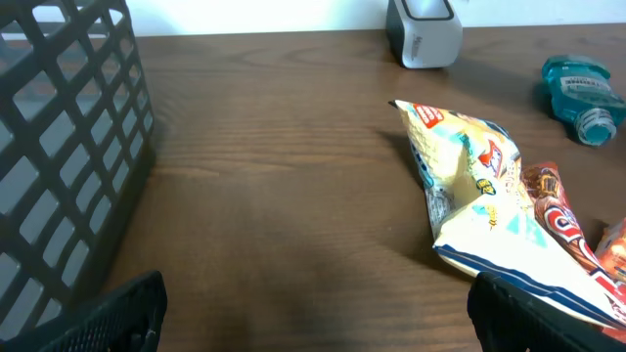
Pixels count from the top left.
the grey basket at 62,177 offset from gripper (L/R) ... Left 5.6 in
the snack bag at 492,239 sideways correction ... Right 4.1 in
the teal mouthwash bottle approach depth from the jaw tips ... 11.2 in
the teal mouthwash bottle horizontal offset from tool tip ... Right 12.2 in
the snack bag at 492,239 depth value ... 7.2 in
